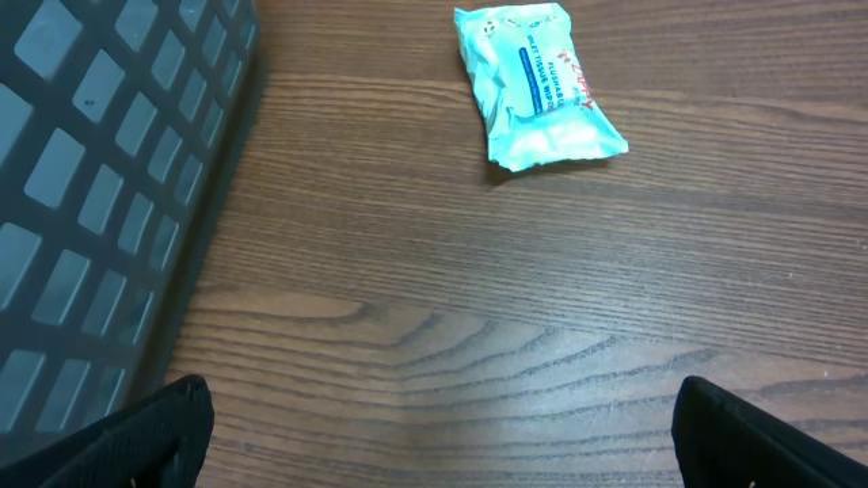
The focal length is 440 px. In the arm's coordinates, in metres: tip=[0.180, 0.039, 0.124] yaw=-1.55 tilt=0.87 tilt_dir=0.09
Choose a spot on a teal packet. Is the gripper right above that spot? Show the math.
Teal packet: pixel (547, 124)
Where the gripper would land: (455, 421)
Offset right in the picture ≈ 0.053 m
Offset up in the picture ≈ 0.157 m
Picture right, in the arm's axes = (cos(yaw), sin(yaw)) = (cos(-1.55), sin(-1.55)) = (0.021, -1.000)
Picture up, in the arm's axes = (-sin(yaw), cos(yaw)) = (1.000, 0.021)
Move = offset right × picture right + offset up × picture up = 0.053 × (0.021, -1.000) + 0.157 × (1.000, 0.021) = (0.158, -0.050) m
Goal = tip + move = (0.180, 0.039) + (0.158, -0.050) = (0.338, -0.011) m
Length of the move = √(0.158² + (-0.050)²) = 0.166 m
Lined up (within 0.02 m)? 0.166 ≥ 0.02, so no
